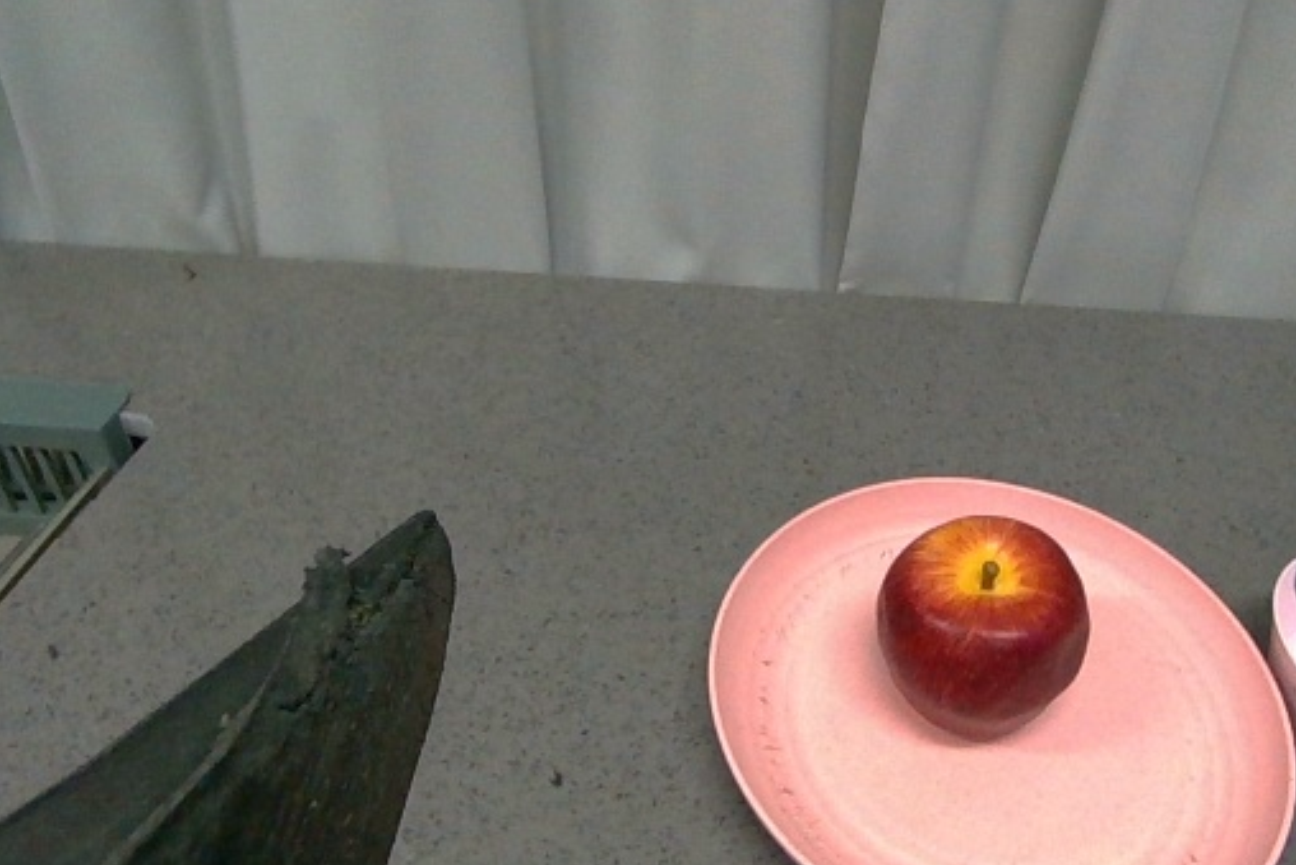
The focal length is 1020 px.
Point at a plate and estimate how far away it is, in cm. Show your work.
Location: (1111, 830)
Edges: (715, 717), (1287, 717)
Span in the image = 1287 − 715 = 572 px
Physical span ≈ 22.2 cm
Distance from the camera = focal length × physical span ÷ span in the image = 1020 × 22.2 ÷ 572 = 39.6 cm
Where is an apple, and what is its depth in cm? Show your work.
Location: (980, 606)
Edges: (906, 696), (1058, 545)
Span in the image = √((1058 − 906)² + (696 − 545)²) = 214 px
Physical span ≈ 8.2 cm
Distance from the camera = focal length × physical span ÷ span in the image = 1020 × 8.2 ÷ 214 = 39.1 cm
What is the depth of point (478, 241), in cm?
70.0
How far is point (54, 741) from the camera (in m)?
0.39
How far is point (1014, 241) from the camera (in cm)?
68.8
